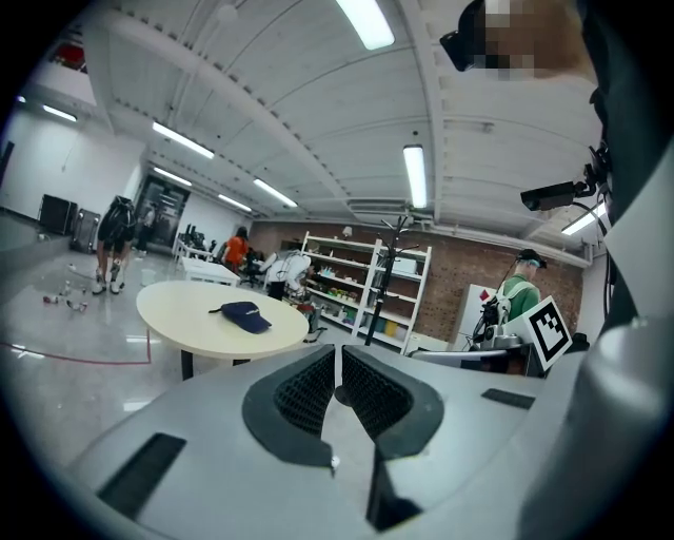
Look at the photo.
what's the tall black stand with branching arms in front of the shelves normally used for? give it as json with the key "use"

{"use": "hanging coats and hats"}

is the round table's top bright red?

no, it's a pale cream colour

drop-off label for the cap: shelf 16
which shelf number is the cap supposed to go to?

the cap should go to shelf 16.

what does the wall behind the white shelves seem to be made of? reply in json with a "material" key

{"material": "brick"}

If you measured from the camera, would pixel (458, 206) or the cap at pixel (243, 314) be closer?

cap at pixel (243, 314)

